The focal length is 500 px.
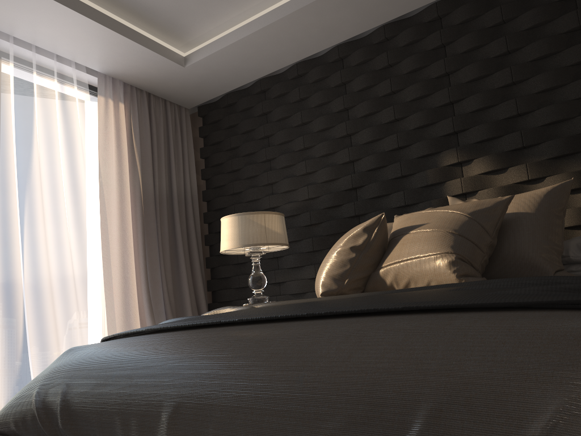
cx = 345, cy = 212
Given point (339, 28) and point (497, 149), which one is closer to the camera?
point (497, 149)

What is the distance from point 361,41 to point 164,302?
251cm

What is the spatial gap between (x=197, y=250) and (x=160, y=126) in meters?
1.12

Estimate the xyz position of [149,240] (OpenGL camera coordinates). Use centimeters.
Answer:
(-155, -22, -395)

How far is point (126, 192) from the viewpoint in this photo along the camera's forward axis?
381 centimetres

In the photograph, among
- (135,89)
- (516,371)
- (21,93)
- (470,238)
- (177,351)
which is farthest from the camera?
(135,89)

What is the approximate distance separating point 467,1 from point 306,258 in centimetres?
209

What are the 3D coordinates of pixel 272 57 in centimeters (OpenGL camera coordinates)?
(-56, 120, -383)

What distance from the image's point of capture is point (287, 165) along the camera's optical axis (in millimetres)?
3922

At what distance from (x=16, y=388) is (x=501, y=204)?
2.92 meters

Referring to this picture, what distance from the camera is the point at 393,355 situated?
927 millimetres

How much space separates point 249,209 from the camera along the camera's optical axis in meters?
4.15

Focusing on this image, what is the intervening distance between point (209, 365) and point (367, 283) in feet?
3.72

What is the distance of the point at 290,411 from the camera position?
0.96 m

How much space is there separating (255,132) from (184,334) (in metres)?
2.93

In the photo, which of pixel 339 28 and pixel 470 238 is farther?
pixel 339 28

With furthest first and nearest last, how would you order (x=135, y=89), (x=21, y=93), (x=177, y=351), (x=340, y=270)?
(x=135, y=89) → (x=21, y=93) → (x=340, y=270) → (x=177, y=351)

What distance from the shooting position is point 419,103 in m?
3.34

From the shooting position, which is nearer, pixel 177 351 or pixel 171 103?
pixel 177 351

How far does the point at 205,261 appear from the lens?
177 inches

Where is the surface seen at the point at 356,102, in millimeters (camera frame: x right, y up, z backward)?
(82, 800, -3613)

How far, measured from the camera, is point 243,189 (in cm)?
420

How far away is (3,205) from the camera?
120 inches
